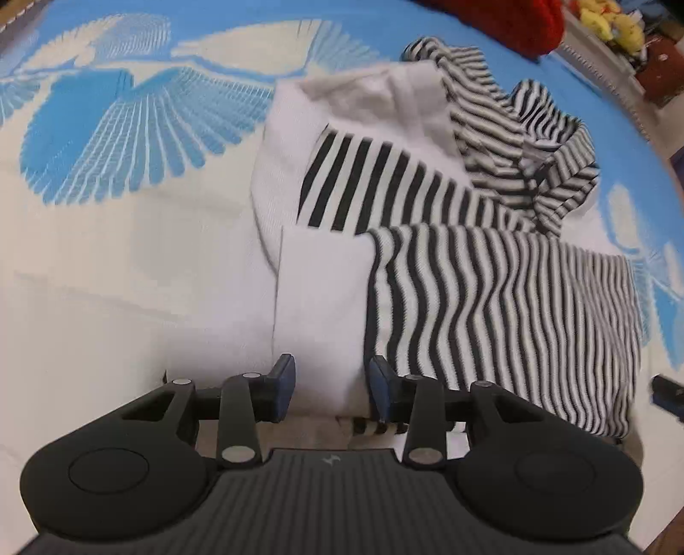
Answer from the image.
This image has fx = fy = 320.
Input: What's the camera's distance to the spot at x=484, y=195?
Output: ~25.1 centimeters
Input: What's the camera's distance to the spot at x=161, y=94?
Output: ~20.7 centimeters
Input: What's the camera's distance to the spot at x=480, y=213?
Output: ~23.8 centimeters
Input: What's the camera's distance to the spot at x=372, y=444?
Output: ~16.5 centimeters
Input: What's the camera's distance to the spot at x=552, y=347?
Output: ~21.8 centimeters
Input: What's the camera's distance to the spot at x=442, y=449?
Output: ~6.1 centimeters
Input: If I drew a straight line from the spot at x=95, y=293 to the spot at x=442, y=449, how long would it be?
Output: ~20.1 centimeters
